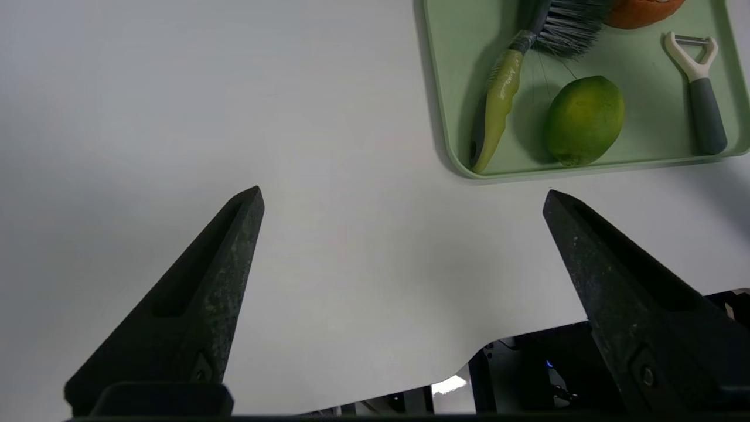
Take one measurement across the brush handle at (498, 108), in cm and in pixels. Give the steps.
True span ≈ 10.9 cm
Edges: (487, 163), (511, 48)
Apparent span = √((511 − 487)² + (163 − 48)²) = 117 px
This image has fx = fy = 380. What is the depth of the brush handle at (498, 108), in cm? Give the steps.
Distance from the camera = focal length × true span / apparent span = 380 × 10.9 / 117 = 35.4 cm
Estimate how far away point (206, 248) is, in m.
0.094
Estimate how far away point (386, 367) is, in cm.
30.8
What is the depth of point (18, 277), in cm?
26.1
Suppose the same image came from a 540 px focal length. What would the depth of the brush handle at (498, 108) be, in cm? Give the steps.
Distance from the camera = focal length × true span / apparent span = 540 × 10.9 / 117 = 50.3 cm
